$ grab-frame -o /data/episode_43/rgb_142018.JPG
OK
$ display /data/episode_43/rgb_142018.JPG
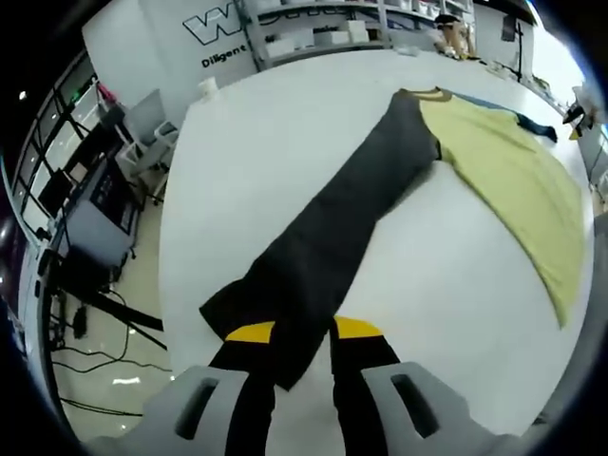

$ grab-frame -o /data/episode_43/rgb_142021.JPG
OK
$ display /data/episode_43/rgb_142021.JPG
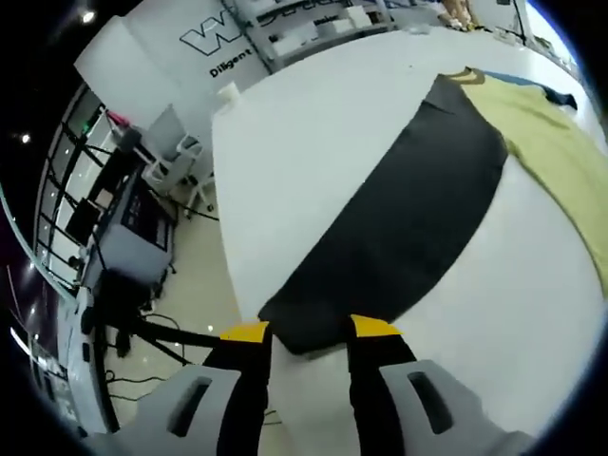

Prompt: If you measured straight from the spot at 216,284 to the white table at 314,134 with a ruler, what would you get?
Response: roughly 50.8 inches

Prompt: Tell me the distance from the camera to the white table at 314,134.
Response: Maybe 11.0 inches.

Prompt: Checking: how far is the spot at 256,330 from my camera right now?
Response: Close to 3.6 inches.

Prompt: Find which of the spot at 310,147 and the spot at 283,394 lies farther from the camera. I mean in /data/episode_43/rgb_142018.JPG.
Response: The spot at 310,147 is the more distant one.

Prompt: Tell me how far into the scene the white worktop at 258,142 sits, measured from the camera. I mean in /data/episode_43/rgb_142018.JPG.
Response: Estimated at 11.0 inches.

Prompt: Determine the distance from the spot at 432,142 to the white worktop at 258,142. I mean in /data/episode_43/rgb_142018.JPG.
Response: About 9.5 inches.

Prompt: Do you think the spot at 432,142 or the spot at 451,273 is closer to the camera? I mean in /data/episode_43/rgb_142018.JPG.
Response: Closer: the spot at 451,273

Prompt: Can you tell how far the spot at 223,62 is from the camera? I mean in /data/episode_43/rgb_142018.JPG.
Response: Depth: 62.6 inches.

